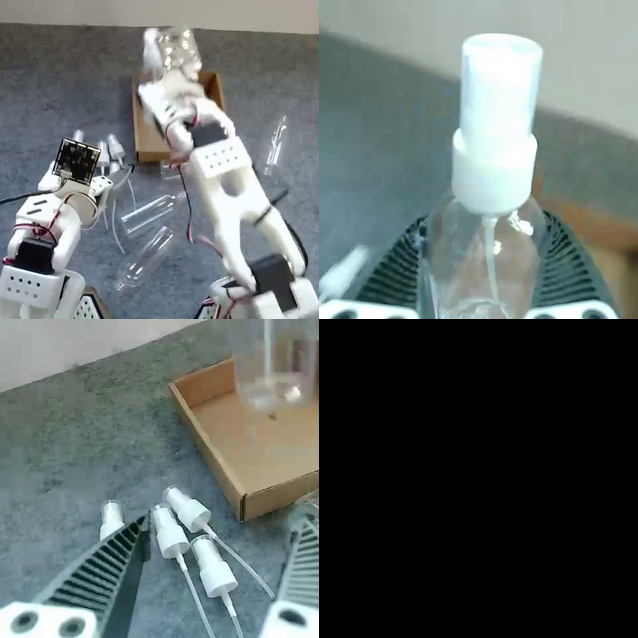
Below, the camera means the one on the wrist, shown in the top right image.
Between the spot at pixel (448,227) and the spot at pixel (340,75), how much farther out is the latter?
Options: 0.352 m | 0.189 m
0.352 m
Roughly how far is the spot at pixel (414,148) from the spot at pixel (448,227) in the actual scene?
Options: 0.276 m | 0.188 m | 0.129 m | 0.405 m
0.276 m
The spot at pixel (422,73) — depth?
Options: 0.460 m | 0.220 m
0.460 m
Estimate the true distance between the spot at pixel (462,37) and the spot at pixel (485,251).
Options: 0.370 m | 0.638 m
0.370 m
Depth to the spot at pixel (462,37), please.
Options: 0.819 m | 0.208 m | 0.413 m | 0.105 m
0.413 m
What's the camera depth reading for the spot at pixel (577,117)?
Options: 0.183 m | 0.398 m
0.398 m
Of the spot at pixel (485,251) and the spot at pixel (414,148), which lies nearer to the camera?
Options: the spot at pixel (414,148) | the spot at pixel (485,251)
the spot at pixel (485,251)
